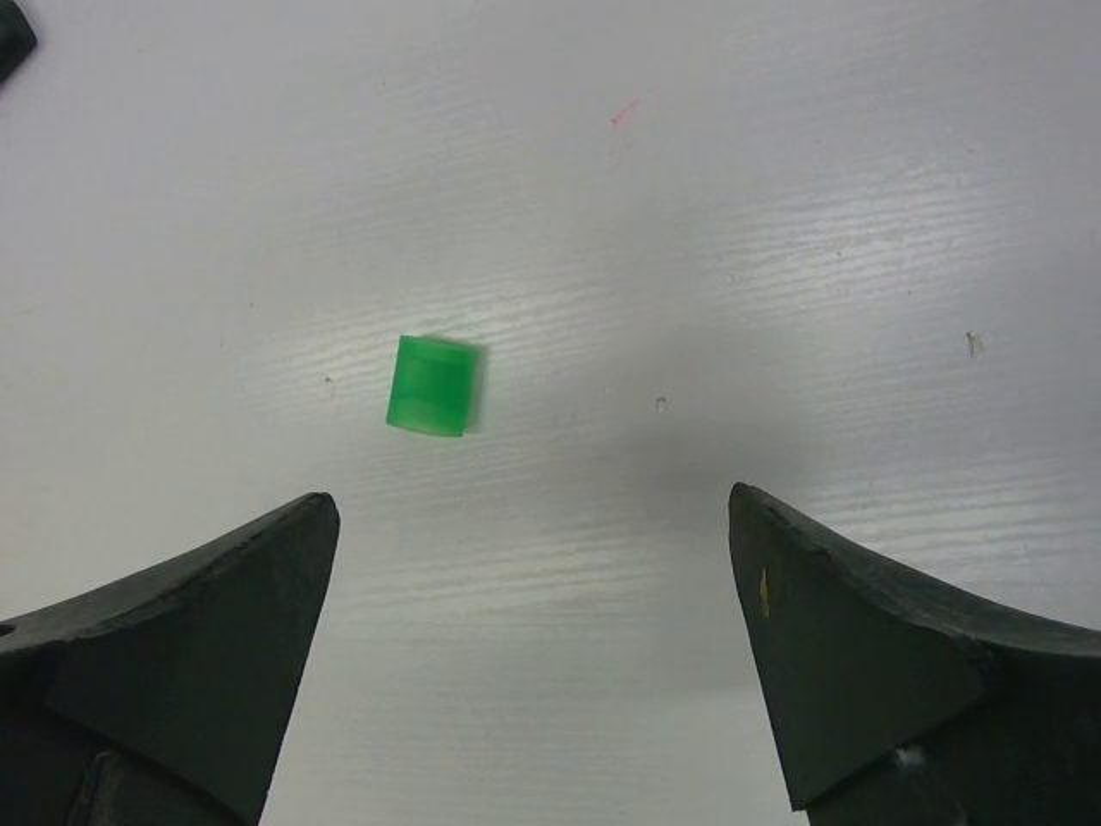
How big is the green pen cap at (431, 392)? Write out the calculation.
True size ≈ 3.2 cm
Edge pixels: (424, 434), (441, 339)
Size in pixels = √((441 − 424)² + (434 − 339)²) = 97 px
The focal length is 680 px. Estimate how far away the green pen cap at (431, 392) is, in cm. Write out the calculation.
Depth = focal length × true size / size in pixels = 680 × 3.2 / 97 = 22.4 cm
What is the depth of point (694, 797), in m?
0.230
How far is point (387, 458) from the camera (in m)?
0.243
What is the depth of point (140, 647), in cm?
7.9
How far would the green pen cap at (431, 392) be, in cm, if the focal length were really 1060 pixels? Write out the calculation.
Depth = focal length × true size / size in pixels = 1060 × 3.2 / 97 = 35.0 cm
